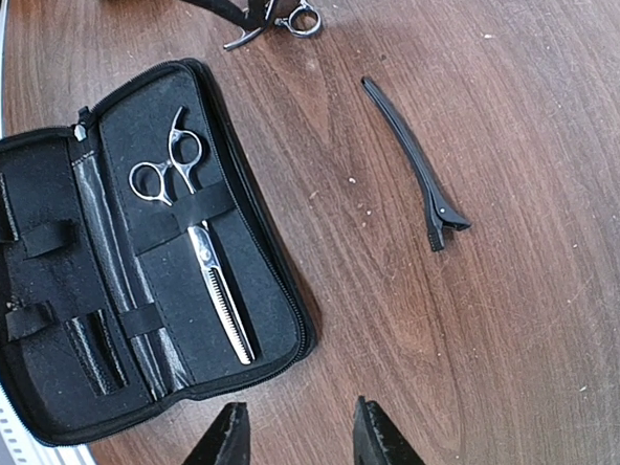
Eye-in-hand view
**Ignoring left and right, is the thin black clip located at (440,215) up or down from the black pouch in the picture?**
Up.

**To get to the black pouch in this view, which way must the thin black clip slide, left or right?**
Left.

